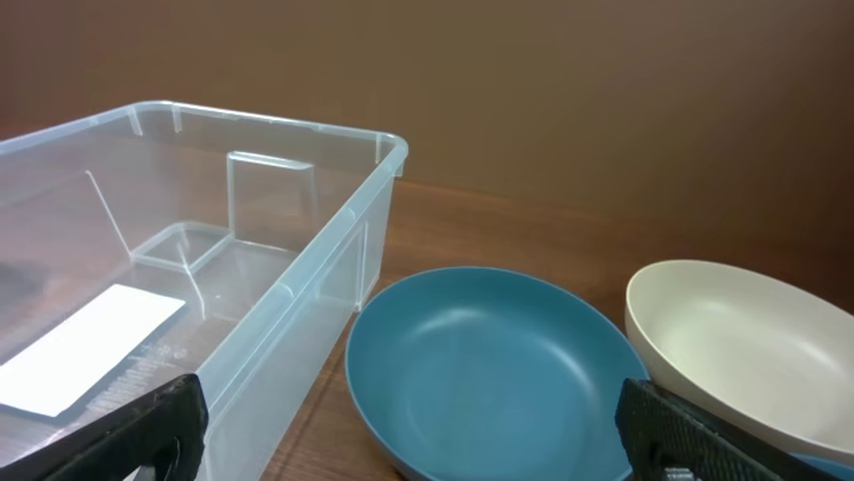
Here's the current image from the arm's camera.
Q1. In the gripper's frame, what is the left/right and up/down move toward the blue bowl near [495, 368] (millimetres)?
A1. Right by 55 mm; down by 159 mm

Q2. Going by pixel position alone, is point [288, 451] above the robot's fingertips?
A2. No

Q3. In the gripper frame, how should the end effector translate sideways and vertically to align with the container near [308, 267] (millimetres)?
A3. Left by 55 mm; down by 27 mm

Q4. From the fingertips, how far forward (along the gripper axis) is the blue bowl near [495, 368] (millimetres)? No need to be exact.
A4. About 193 mm

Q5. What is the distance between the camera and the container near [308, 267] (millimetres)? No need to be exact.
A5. About 207 mm

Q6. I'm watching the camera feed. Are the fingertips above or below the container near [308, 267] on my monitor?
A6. Below

